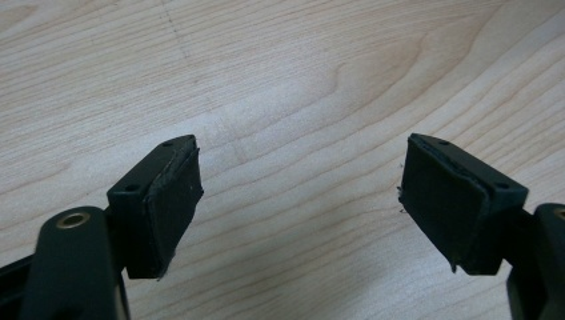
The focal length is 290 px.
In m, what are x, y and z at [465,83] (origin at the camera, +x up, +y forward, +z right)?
(0.039, 0.148, 0.095)

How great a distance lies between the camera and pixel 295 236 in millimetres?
117

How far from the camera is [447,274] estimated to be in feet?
0.381

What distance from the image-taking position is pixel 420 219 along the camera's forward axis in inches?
3.69

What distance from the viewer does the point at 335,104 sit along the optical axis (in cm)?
13.9

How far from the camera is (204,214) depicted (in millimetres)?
118

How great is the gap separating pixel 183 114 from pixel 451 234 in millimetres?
114

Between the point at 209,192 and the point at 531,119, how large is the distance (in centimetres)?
16.0

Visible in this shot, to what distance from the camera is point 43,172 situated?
119 millimetres

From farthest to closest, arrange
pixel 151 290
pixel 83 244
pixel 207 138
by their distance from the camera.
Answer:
pixel 207 138 → pixel 151 290 → pixel 83 244

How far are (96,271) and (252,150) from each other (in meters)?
0.082

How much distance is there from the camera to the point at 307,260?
11.5cm

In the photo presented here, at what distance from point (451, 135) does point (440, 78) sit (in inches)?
1.27

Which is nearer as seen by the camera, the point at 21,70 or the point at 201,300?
the point at 201,300

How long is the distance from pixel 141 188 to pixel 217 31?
4.26 inches

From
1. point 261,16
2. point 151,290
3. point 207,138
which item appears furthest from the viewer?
point 261,16

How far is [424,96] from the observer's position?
143 mm

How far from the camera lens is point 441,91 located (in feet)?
0.476

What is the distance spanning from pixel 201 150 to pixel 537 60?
18.3 cm

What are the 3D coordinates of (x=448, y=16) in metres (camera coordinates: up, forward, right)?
(0.081, 0.162, 0.095)

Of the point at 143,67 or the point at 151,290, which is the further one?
the point at 143,67

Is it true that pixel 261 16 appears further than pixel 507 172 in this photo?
Yes

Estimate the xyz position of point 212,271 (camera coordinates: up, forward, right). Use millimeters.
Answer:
(-43, 111, -26)
